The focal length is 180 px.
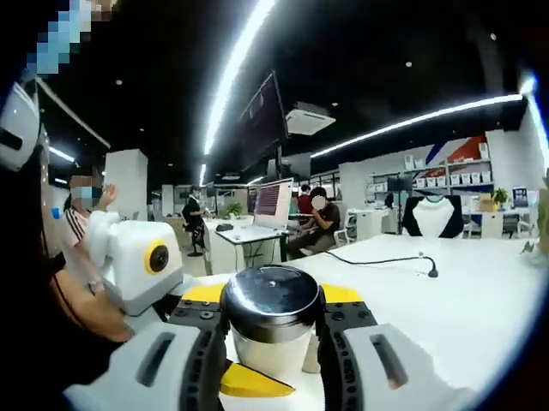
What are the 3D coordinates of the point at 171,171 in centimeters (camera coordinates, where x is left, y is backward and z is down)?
(326.8, -519.9, -108.3)

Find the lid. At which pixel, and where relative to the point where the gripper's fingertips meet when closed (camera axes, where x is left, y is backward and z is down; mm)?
(272, 301), offset (11, 49, -8)

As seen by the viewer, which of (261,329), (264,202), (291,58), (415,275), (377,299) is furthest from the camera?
(291,58)

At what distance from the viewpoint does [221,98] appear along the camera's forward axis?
2.18 metres

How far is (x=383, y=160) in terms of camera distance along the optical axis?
15.697 feet

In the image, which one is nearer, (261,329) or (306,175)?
(261,329)

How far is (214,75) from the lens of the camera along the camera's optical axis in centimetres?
189.0

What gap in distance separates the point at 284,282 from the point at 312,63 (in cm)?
254.7

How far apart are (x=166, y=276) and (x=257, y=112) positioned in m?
0.87

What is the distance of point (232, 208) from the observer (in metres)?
3.19

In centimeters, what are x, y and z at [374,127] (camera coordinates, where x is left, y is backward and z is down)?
(-238.1, -343.6, -180.9)

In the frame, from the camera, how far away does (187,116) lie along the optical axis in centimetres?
285.5

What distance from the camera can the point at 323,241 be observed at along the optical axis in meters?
1.96

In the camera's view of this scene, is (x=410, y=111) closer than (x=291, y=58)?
No

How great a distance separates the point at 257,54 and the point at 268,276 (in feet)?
7.77

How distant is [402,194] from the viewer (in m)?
3.19

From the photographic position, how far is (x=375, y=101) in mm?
2435

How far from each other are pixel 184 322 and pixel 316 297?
6.5 cm
